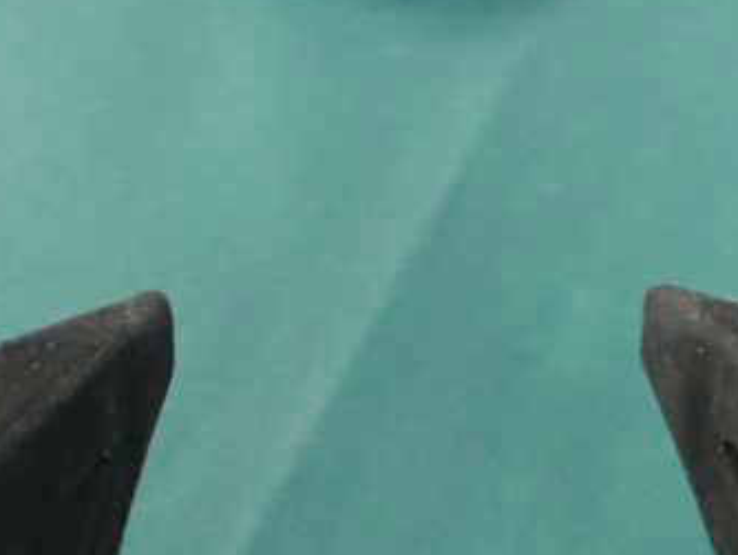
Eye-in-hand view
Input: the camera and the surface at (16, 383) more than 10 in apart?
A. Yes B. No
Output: B
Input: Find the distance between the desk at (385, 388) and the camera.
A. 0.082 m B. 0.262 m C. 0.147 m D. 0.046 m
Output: B
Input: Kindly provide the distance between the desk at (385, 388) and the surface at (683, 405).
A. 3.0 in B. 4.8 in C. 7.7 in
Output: B
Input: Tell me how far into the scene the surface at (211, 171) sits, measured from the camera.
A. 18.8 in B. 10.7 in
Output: B
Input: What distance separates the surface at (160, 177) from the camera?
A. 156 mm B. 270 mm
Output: B
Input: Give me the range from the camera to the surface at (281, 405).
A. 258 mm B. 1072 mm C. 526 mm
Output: A
